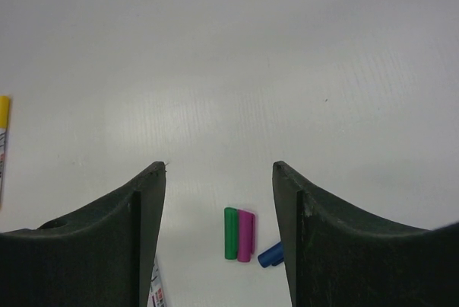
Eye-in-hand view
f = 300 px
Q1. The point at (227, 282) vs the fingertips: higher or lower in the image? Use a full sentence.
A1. In the image, the point at (227, 282) appears lower than the fingertips.

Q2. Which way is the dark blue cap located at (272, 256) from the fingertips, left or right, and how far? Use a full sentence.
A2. Taken left-right from the claw, the dark blue cap located at (272, 256) is located 4.2 centimetres to the right.

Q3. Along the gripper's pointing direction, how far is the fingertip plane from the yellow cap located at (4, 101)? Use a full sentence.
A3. Depth-wise, along the approach, the yellow cap located at (4, 101) lies in front of the fingers by 18.7 centimetres.

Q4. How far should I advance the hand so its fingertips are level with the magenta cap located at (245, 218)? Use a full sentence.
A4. The approach depth from the fingertips to the magenta cap located at (245, 218) is about 2.1 centimetres.

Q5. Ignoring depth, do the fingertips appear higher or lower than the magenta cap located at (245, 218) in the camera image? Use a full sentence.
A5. In the camera image, the fingertips appear higher than the magenta cap located at (245, 218).

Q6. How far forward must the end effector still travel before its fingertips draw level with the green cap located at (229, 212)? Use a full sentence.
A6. Depth-wise, along the approach, the green cap located at (229, 212) lies in front of the fingers by 2.7 centimetres.

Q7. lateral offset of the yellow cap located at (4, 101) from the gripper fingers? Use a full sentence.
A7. To line the gripper up with the yellow cap located at (4, 101), it needs to move 27.3 centimetres to the left.

